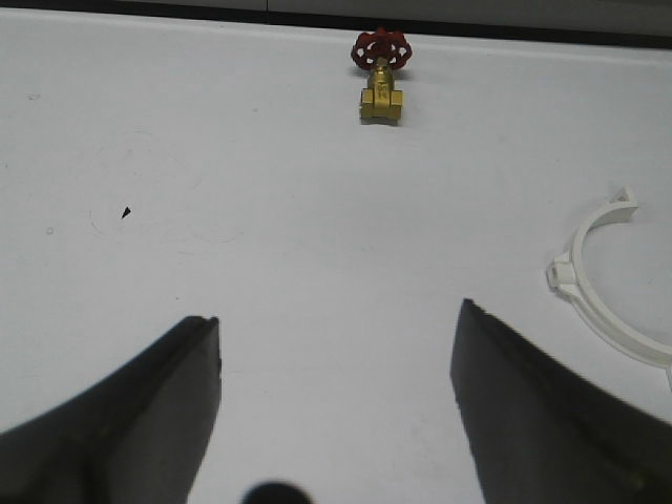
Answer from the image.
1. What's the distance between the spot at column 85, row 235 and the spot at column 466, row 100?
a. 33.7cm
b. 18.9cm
a. 33.7cm
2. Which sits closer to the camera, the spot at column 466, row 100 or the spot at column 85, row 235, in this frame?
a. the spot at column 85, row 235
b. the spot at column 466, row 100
a. the spot at column 85, row 235
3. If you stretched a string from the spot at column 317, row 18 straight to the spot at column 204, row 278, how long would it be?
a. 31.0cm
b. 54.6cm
a. 31.0cm
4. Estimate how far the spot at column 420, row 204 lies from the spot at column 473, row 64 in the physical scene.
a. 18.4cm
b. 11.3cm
a. 18.4cm
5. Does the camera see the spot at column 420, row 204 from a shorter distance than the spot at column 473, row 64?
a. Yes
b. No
a. Yes
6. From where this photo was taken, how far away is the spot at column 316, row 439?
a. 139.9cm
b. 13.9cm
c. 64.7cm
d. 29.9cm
d. 29.9cm
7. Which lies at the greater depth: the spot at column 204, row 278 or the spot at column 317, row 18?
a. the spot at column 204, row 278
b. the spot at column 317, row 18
b. the spot at column 317, row 18
